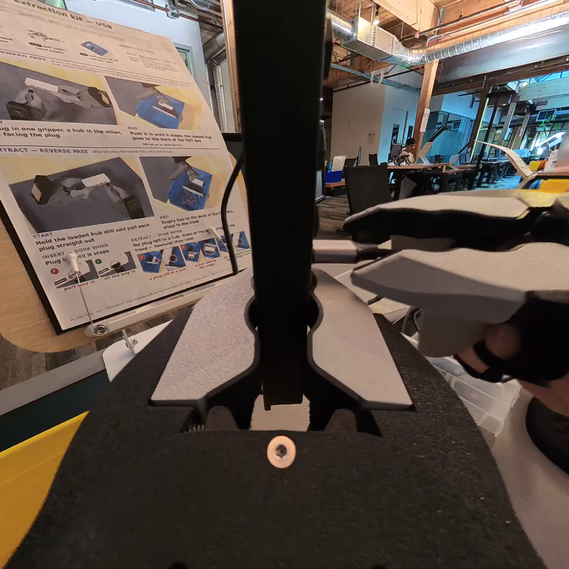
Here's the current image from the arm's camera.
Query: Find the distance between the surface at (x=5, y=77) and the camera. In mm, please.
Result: Somewhere near 261 mm.
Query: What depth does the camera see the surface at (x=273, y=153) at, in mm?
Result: It's 65 mm away.
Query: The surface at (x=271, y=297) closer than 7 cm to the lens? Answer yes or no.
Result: no
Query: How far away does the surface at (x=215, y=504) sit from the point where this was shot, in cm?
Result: I'd estimate 4.2 cm.
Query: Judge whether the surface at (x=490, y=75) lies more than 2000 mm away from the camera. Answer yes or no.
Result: yes
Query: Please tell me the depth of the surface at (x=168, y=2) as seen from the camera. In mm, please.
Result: That's 2772 mm.
